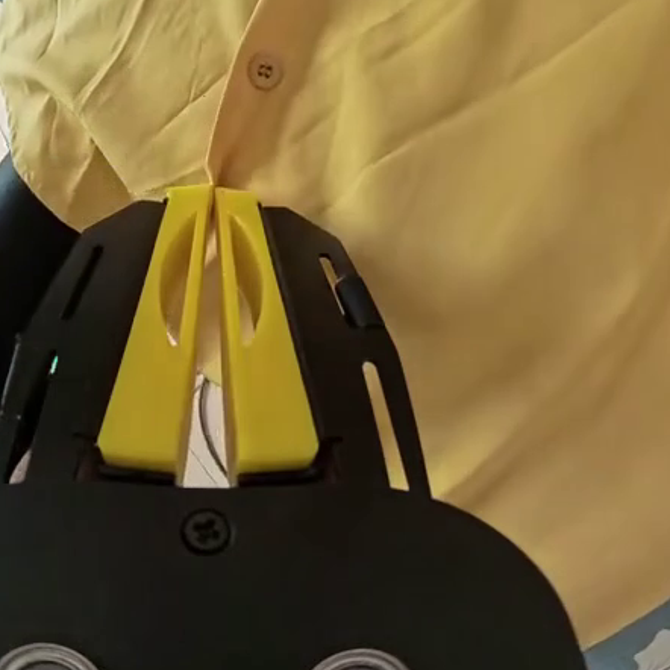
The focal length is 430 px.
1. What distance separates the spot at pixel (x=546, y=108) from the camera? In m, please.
0.135 m
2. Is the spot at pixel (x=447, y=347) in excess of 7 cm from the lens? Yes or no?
Yes
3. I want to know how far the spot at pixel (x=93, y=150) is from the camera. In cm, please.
21.2 cm
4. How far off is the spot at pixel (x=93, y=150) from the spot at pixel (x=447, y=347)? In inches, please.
8.9 in
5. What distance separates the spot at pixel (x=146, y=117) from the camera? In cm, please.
18.8 cm
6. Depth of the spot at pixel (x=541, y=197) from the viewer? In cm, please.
14.4 cm
